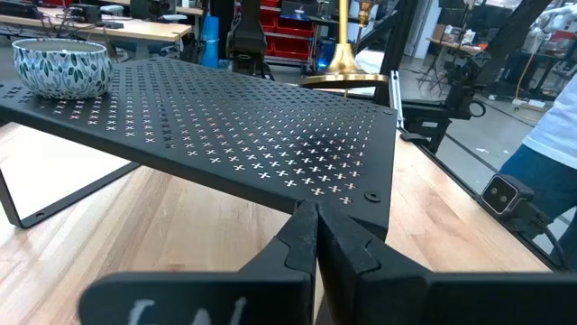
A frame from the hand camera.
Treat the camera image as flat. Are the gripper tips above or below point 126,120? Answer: Below.
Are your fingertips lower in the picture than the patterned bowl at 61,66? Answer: Yes.
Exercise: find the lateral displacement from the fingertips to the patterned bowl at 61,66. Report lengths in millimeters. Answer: Left by 175 mm.
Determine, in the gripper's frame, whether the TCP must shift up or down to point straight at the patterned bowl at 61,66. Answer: Up.
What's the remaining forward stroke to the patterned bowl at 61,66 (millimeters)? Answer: 122 mm.
